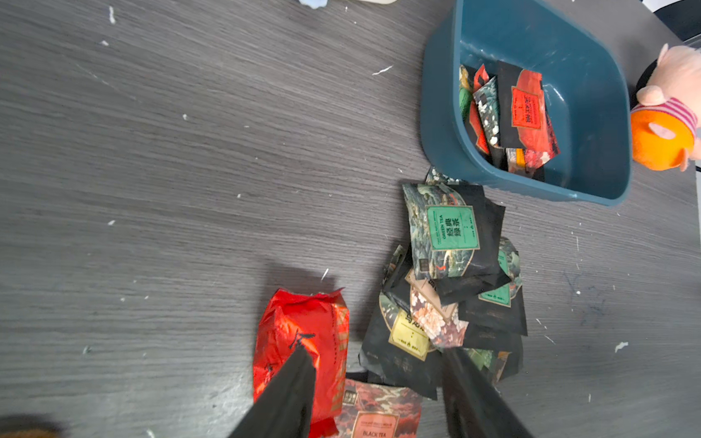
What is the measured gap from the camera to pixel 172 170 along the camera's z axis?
18.4 cm

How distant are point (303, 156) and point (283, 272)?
0.082 metres

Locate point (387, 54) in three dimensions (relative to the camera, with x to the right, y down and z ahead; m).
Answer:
(0.035, -0.141, 0.248)

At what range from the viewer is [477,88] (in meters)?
0.250

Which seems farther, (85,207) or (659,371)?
(659,371)

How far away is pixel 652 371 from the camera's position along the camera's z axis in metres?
0.364

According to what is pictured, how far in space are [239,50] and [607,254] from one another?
0.474m

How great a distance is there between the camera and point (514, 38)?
27.3 centimetres

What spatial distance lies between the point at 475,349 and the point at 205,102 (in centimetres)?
27.5

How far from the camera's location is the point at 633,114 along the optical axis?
1.168 feet

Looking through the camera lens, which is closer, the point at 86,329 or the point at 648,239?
the point at 86,329

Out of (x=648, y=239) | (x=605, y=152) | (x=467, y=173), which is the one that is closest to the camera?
(x=467, y=173)

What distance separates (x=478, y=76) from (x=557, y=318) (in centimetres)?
26.4

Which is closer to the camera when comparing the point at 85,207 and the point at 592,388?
the point at 85,207

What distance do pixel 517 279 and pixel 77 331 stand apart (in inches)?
12.82

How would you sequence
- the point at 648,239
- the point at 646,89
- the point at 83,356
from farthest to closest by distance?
the point at 648,239 > the point at 646,89 > the point at 83,356

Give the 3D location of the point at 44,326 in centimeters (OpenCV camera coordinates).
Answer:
(-15.9, 5.2, 16.0)

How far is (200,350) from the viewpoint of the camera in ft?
0.601

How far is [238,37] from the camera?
0.668ft

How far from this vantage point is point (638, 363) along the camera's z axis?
1.157 ft

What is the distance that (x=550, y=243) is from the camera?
0.309m

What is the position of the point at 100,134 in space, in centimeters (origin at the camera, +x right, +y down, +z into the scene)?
(-14.5, -4.7, 17.3)

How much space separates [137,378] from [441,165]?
0.816 feet
